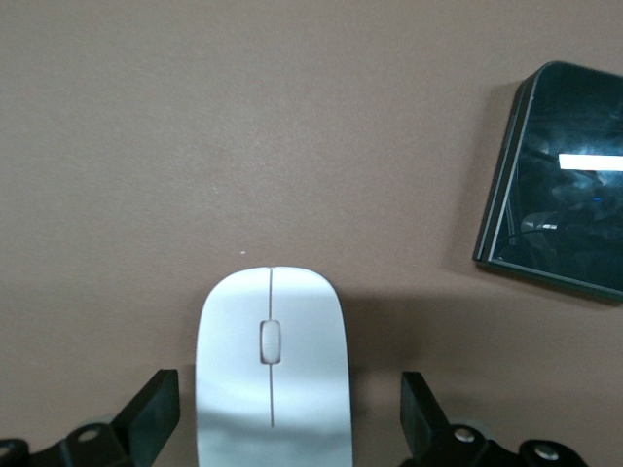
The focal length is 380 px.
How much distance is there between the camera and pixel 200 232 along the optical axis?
0.160 m

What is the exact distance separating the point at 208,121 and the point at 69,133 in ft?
0.197

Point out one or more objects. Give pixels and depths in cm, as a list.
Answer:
- mouse [274, 380]: 13.8 cm

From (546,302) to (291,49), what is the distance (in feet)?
0.502

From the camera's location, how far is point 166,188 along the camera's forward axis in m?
0.160

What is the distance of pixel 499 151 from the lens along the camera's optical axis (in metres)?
0.159

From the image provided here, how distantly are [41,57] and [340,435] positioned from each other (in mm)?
197

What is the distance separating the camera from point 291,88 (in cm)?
15.9

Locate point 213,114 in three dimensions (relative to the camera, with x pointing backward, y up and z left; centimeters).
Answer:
(-15.9, 5.2, 4.3)

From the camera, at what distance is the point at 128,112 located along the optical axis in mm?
160

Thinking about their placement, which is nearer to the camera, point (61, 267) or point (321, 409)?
point (321, 409)

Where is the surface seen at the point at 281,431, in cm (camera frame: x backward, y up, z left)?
(-13.7, -7.1, 1.2)

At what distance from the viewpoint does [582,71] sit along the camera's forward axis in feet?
0.467

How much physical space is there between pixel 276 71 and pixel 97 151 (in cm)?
8.4

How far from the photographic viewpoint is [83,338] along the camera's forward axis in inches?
6.34

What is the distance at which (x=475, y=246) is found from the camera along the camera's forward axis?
160mm

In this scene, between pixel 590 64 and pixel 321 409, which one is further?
pixel 590 64
